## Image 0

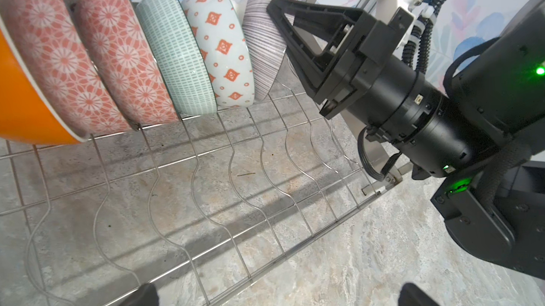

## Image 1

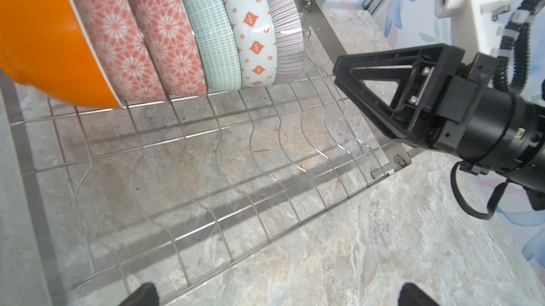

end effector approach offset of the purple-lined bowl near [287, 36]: 21.1 cm
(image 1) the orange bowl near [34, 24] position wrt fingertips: 14.5 cm to the left, then 8.5 cm up, then 10.5 cm forward
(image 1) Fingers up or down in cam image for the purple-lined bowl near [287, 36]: up
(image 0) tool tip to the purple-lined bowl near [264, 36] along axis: 18.3 cm
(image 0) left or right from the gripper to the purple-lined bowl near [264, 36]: left
